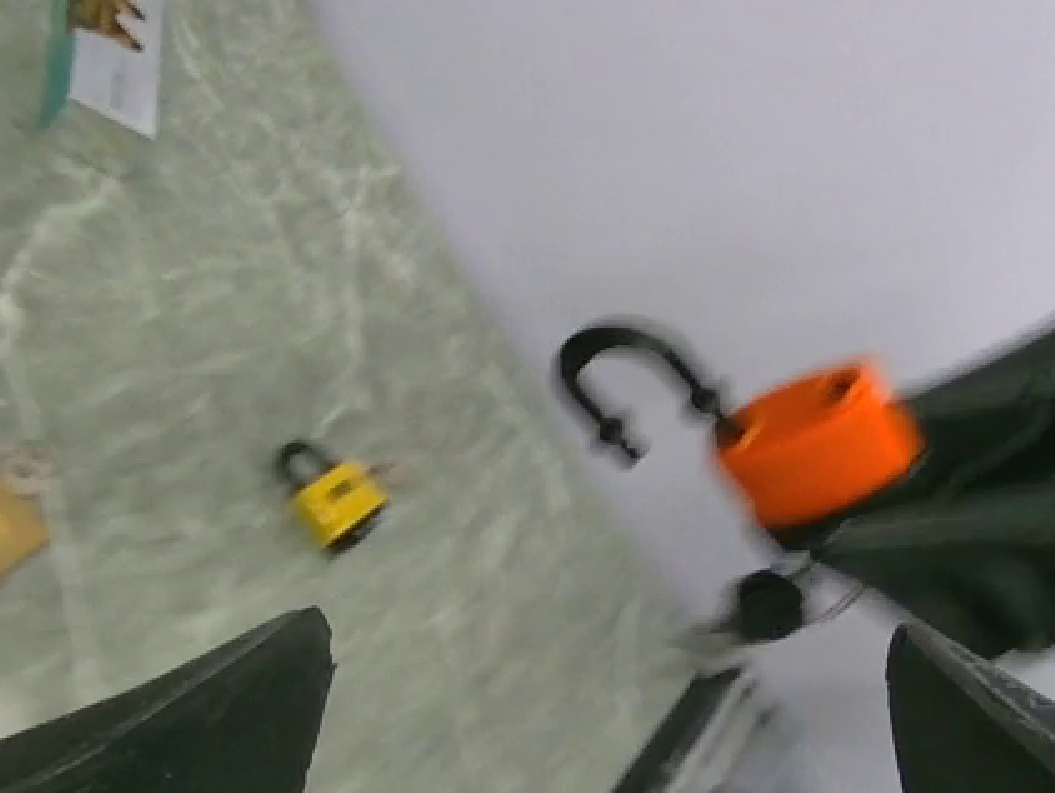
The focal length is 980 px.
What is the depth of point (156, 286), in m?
0.56
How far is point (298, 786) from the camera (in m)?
0.14
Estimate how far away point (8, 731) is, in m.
0.40
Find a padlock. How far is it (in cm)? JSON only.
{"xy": [336, 494], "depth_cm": 57.4}
